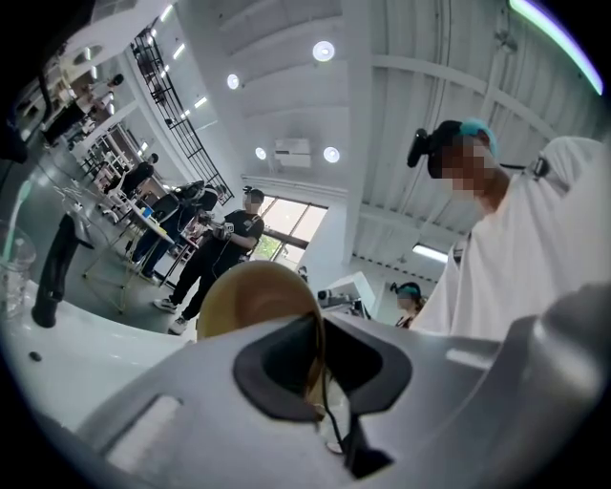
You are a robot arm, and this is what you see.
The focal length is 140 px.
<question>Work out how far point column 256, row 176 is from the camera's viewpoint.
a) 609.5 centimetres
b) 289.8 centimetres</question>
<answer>a</answer>
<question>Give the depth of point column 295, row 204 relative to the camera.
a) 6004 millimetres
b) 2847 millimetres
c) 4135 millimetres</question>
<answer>a</answer>
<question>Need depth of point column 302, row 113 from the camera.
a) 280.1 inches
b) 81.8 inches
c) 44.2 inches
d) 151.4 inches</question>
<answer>d</answer>
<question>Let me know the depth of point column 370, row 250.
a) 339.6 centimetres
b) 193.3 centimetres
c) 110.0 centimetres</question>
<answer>a</answer>
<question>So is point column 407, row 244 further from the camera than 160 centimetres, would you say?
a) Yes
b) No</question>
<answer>a</answer>
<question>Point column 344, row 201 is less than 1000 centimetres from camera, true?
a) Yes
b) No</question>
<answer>a</answer>
